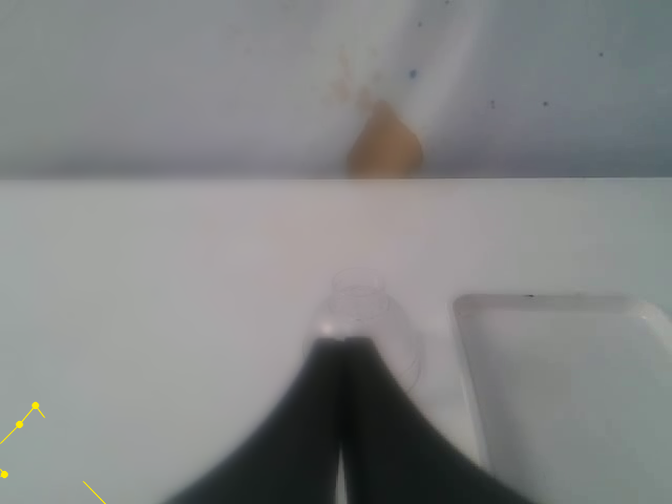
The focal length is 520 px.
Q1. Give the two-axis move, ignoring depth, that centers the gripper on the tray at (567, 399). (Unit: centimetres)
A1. Right by 16.1 centimetres / down by 16.7 centimetres.

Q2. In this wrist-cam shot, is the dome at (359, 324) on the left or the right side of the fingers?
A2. Right.

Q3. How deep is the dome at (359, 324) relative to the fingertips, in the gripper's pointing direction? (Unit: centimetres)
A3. 21.6 centimetres.

